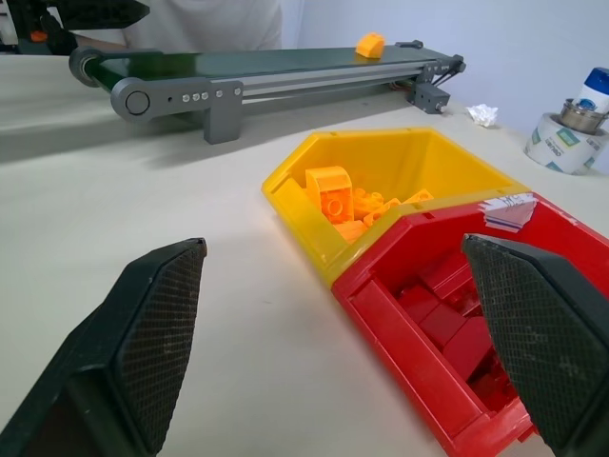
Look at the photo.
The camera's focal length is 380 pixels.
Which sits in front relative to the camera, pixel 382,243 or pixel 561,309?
Pixel 561,309
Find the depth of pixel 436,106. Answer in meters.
0.635 m
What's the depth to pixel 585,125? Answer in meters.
0.507 m
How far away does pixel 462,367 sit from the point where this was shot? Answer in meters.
0.193 m
